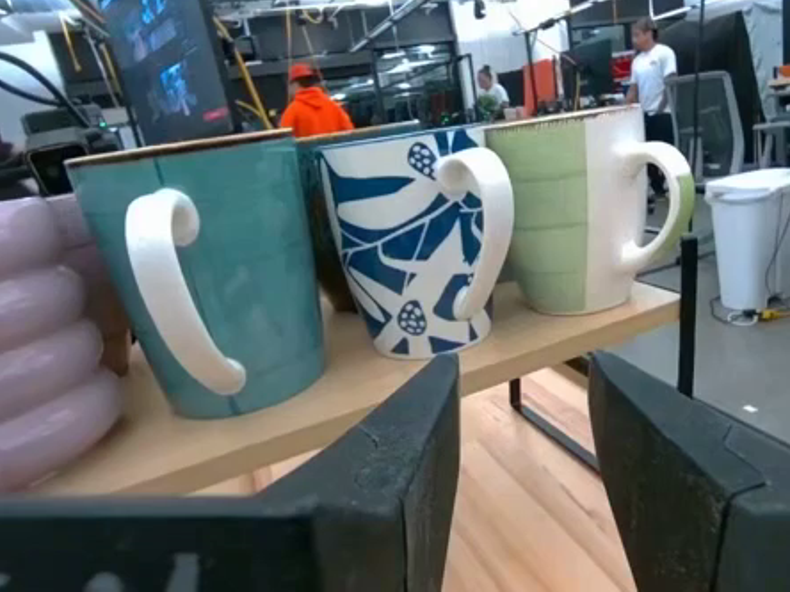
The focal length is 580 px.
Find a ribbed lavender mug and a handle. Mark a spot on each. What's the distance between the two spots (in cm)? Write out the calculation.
Ribbed lavender mug: at (15, 397), depth ≈ 20.5 cm
Handle: at (162, 217), depth ≈ 19.9 cm
Offset across the image ≈ 8.6 cm
Depth offset = 20.5 - 19.9 = 0.6 cm
Total distance = sqrt(offset across the image^2 + depth offset^2) = sqrt(8.6^2 + 0.6^2) = 8.6 cm
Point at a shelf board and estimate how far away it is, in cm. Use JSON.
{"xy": [166, 456], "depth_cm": 23.2}
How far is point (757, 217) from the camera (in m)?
2.295
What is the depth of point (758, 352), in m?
2.136
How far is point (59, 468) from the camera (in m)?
0.233
